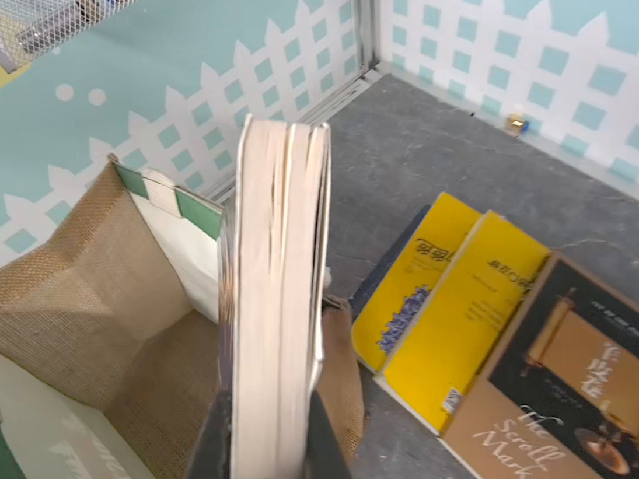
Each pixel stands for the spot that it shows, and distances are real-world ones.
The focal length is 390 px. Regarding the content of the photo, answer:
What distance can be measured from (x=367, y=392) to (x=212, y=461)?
1.221 ft

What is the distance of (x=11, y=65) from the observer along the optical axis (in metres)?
0.26

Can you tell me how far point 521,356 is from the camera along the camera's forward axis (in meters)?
0.39

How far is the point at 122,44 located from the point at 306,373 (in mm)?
491

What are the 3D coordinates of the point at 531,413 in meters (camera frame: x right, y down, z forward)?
(0.176, 0.135, 0.374)

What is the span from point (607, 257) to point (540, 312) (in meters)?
0.13

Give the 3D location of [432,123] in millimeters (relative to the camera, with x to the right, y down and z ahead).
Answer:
(166, -166, 602)

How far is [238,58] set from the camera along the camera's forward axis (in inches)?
21.72

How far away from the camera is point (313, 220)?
0.07m

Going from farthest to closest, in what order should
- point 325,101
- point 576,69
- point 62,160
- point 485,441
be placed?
point 325,101 > point 576,69 > point 62,160 > point 485,441

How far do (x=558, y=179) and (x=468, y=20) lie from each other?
0.23 meters

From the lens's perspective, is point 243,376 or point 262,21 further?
point 262,21

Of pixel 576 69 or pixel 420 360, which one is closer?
pixel 420 360

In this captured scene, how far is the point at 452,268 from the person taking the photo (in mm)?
430

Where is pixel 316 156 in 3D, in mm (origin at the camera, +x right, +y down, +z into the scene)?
(-1, -15, 73)

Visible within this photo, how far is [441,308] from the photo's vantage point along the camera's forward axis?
1.351 feet

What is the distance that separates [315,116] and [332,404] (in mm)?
519

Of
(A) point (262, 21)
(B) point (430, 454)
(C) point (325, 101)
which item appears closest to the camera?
(B) point (430, 454)

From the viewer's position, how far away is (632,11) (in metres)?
0.42

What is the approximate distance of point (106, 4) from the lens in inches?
11.04

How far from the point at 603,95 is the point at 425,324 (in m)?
0.34

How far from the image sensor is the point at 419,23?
2.016ft
